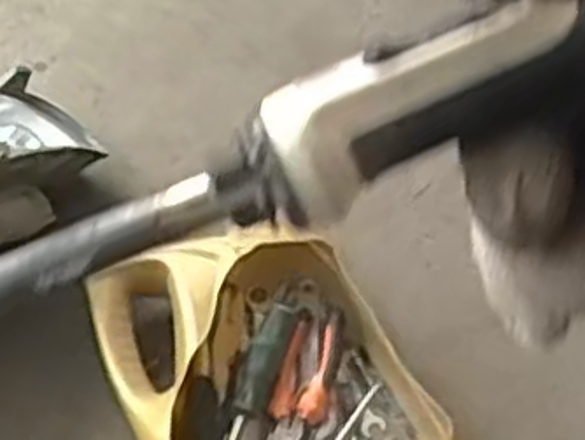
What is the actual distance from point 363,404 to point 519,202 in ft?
2.025

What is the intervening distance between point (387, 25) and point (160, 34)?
0.798ft

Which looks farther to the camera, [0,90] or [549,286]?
[0,90]

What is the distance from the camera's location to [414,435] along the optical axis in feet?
2.744

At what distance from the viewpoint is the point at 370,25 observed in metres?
1.080

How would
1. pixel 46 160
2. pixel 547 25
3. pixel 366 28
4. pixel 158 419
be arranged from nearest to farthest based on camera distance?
pixel 547 25 < pixel 158 419 < pixel 46 160 < pixel 366 28

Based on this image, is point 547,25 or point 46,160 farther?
point 46,160

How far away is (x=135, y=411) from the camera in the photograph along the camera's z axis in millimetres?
795

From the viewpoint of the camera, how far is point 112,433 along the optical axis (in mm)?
851

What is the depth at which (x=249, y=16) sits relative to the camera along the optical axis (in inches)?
43.15

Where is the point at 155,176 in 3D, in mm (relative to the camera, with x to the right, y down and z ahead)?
(-132, -42, 1014)

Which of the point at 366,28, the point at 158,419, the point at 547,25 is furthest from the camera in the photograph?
the point at 366,28

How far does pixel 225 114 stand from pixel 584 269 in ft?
2.660

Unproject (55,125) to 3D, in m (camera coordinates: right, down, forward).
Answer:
(-0.219, -0.087, 0.978)

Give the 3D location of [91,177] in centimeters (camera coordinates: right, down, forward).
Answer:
(-19.1, -4.0, 101.1)

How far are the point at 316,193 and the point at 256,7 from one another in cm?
90.0

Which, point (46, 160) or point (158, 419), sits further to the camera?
point (46, 160)

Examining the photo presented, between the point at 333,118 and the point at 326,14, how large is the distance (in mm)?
879

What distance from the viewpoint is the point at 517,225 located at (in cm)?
23.7

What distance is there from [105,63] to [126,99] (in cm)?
6.0

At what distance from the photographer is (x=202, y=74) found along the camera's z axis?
108.1cm

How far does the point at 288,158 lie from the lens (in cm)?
22.5

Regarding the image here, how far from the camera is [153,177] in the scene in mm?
1016
